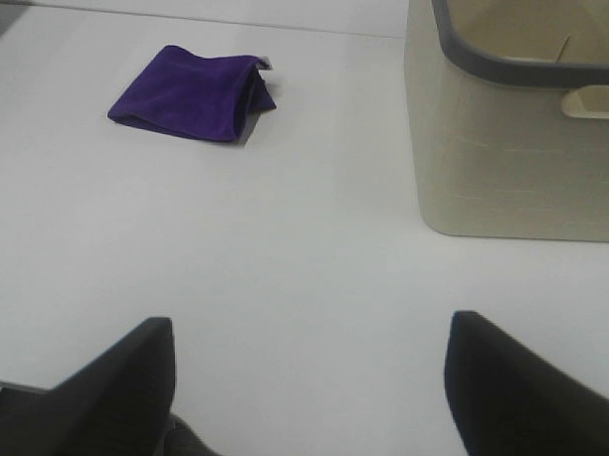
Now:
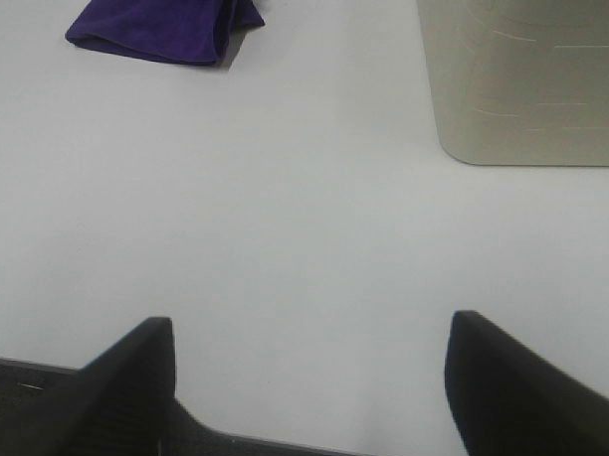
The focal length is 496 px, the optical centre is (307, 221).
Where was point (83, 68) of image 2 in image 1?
[121, 142]
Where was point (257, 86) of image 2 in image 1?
[267, 162]
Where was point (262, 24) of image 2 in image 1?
[274, 108]
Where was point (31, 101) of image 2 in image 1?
[77, 170]
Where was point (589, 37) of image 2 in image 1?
[530, 143]
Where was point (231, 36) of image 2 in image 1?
[248, 117]
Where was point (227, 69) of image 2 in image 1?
[243, 145]
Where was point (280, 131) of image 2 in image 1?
[285, 201]
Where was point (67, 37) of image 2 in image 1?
[108, 115]
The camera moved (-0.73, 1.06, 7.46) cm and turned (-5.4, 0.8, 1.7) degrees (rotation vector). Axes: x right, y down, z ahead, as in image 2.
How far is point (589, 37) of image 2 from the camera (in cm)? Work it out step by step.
Match in image 1: (530, 143)
Lens distortion: small
With the camera's turn undone = (530, 143) rotated by (5.4, -0.8, -1.7) degrees = (523, 88)
Disparity in x = 523 - 589 = -66 px
Pixels from centre = 523 - 307 = 216 px
Depth = (focal length * move right - pixels from centre * move ahead) / disparity = (496 * (-0.73) - 216 * 7.46) / (-66) = (-362.08 - 1611.36) / (-66) = -1973.44 / (-66) = 29.9 cm
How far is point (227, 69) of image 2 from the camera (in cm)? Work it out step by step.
Match in image 1: (243, 145)
Lens distortion: small
With the camera's turn undone = (243, 145) rotated by (5.4, -0.8, -1.7) degrees = (232, 98)
Disparity in y = 98 - 69 = 29 px
Pixels from centre = 98 - 221 = -123 px
Depth = (focal length * move down - pixels from centre * move ahead) / disparity = (496 * 1.06 - (-123) * 7.46) / 29 = (525.76 - (-917.58)) / 29 = 1443.34 / 29 = 49.8 cm
